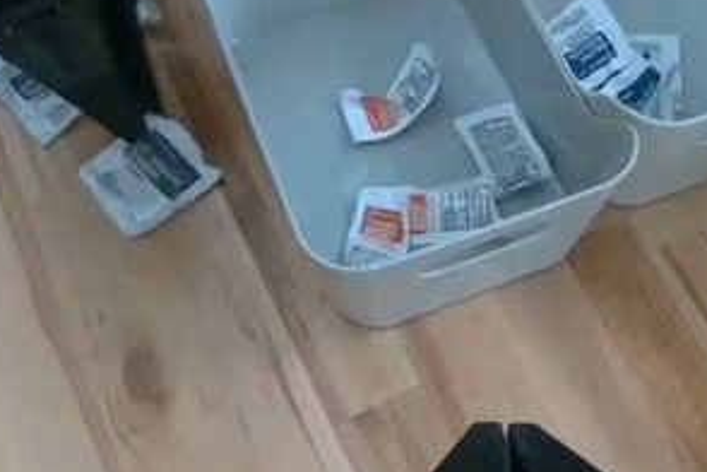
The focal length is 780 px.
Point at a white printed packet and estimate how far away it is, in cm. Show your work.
Position in the image: (491, 128)
Opposite edges: (476, 165), (531, 135)
Size in the image = √((531 - 476)² + (165 - 135)²) = 63 px
Real size ≈ 3.1 cm
Depth = focal length × real size / size in the image = 780 × 3.1 / 63 = 38.4 cm
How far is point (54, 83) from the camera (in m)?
0.35
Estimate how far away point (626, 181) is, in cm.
35.3
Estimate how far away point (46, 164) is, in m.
0.38
